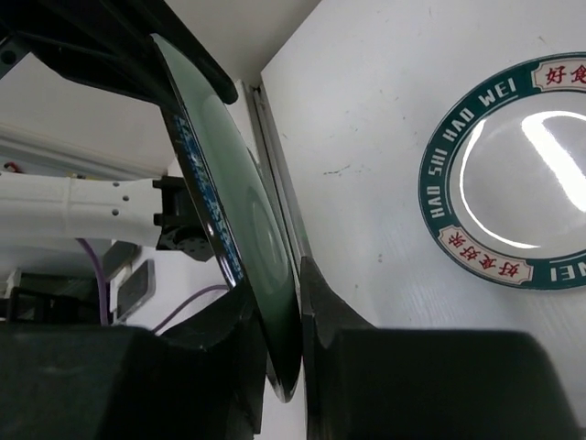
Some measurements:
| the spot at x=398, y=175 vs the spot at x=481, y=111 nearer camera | The spot at x=481, y=111 |
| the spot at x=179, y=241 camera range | 40.6 cm |
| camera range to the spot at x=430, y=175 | 32.6 cm |
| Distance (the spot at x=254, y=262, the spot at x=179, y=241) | 32.5 cm |
